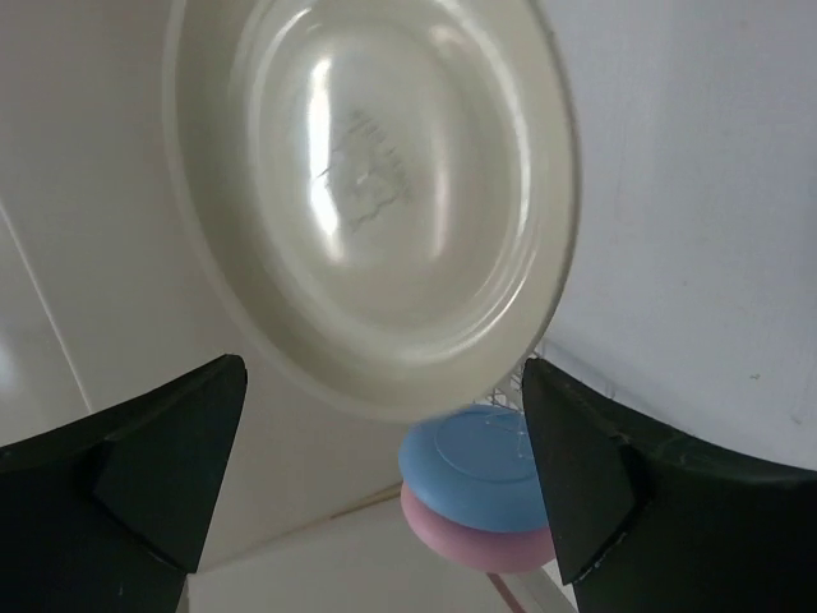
When the cream plate located at [373, 165] and the blue plate located at [466, 462] are compared, the object farther from the robot's fingertips is the blue plate.
The sideways direction that takes the gripper away from the pink plate located at [492, 552] is left.
the depth move for the cream plate located at [373, 165] to reach the pink plate located at [492, 552], relative to the camera, is farther
Along the image's vertical axis, the pink plate located at [492, 552] is displaced from the cream plate located at [373, 165] in this direction: down.
